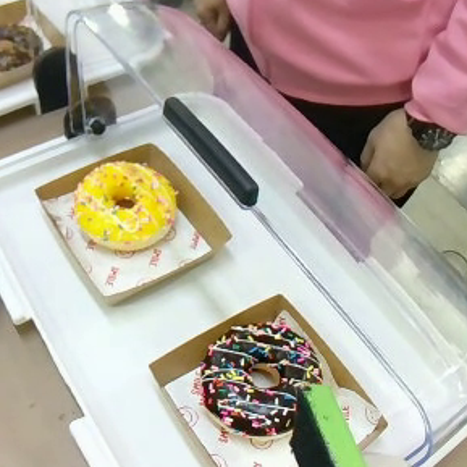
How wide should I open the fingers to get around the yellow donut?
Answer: Roughly 3.6 in
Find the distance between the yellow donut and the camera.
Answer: Roughly 21.4 in
